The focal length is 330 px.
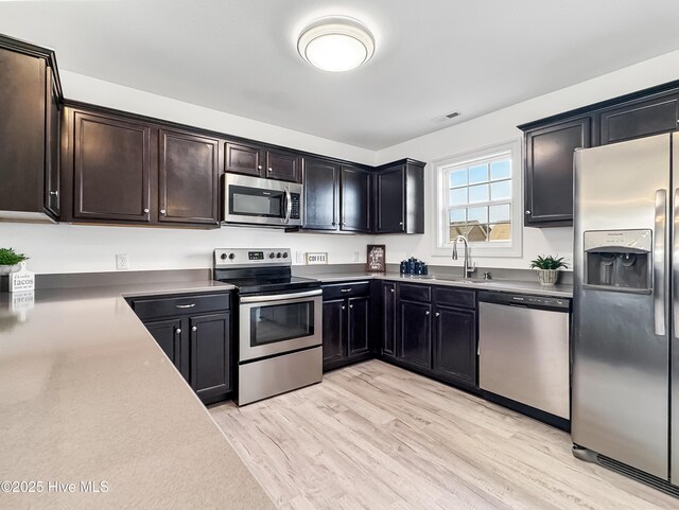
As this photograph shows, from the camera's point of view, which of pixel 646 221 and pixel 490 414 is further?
pixel 490 414

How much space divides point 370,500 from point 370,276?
223 cm

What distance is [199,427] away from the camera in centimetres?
55

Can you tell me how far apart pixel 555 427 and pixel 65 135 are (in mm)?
3926

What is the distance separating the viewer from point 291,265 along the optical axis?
3613 mm

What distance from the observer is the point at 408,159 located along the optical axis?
12.2 feet

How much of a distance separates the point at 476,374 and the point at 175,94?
3.50 meters

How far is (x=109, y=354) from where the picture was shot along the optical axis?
0.90 m

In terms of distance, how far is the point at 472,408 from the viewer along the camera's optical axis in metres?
2.56

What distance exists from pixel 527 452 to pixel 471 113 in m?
2.90

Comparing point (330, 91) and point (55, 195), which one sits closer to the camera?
point (55, 195)

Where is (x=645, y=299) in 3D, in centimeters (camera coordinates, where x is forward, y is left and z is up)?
(176, -164, -24)

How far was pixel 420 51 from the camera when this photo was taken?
7.27 ft

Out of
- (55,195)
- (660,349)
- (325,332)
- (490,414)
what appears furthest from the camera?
(325,332)

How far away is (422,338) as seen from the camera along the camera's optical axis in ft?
10.3

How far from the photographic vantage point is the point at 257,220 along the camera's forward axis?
300 cm

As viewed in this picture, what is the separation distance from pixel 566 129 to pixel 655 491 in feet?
7.57

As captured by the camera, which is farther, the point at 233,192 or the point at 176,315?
the point at 233,192

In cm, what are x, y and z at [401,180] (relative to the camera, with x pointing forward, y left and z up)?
(375, -71, 85)

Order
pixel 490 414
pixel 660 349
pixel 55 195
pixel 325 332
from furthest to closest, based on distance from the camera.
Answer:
pixel 325 332, pixel 490 414, pixel 55 195, pixel 660 349

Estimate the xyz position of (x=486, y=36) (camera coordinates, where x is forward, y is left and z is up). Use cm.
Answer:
(207, -93, 138)

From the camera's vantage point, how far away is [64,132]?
2219 millimetres

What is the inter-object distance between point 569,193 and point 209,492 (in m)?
2.88
